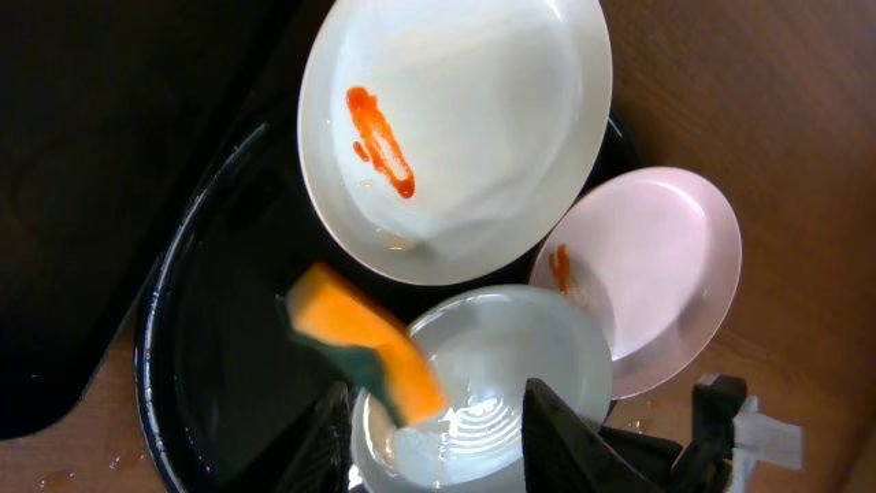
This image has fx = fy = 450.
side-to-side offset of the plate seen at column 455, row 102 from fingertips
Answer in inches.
right by 0.4 inches
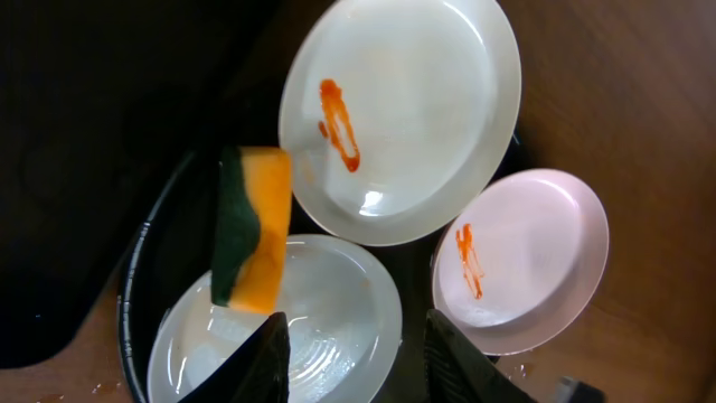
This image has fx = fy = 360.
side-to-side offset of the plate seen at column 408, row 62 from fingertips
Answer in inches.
right by 1.4 inches
